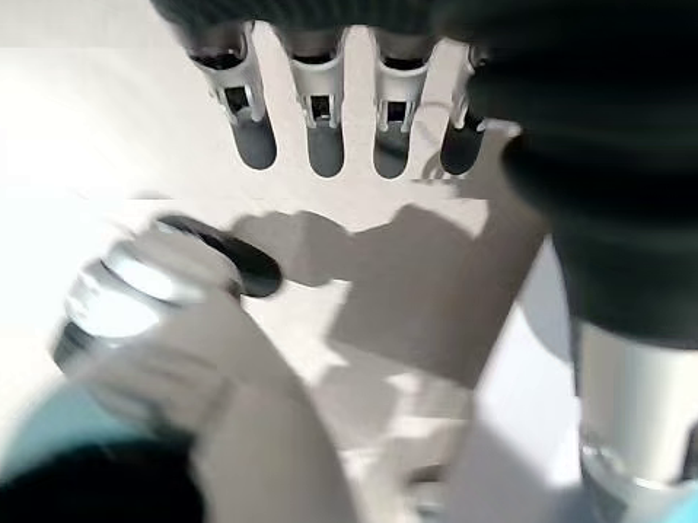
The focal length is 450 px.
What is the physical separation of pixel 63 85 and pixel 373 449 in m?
0.705

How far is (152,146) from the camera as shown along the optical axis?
630 mm

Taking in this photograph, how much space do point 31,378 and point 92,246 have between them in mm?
204

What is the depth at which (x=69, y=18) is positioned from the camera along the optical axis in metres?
0.591

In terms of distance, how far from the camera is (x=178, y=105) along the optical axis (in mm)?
632

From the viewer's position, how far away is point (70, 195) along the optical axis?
614 mm

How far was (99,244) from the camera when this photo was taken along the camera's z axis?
628 mm

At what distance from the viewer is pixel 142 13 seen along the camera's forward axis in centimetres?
60.6

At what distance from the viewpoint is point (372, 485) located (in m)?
0.775

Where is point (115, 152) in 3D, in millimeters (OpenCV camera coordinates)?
(-314, -145, 621)

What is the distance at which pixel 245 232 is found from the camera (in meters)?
0.672

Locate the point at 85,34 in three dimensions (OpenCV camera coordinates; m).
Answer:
(-0.334, -0.285, 0.598)

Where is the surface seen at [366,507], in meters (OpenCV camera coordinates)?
(0.030, 0.441, 0.778)

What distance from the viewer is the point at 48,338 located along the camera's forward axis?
2.047 feet
